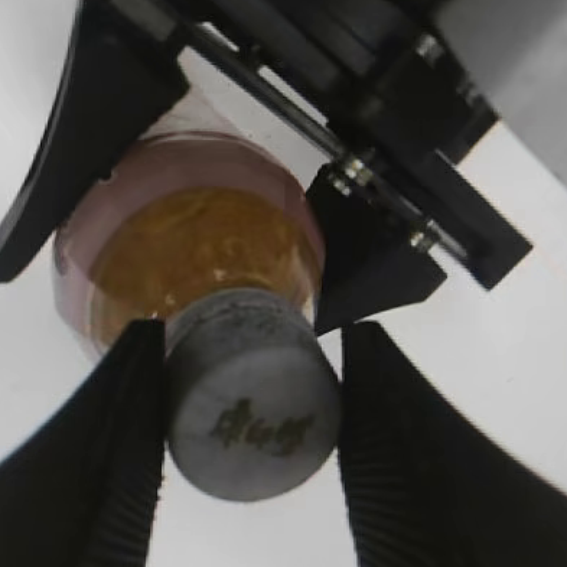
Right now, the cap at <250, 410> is 1.7 cm from the gripper tips.
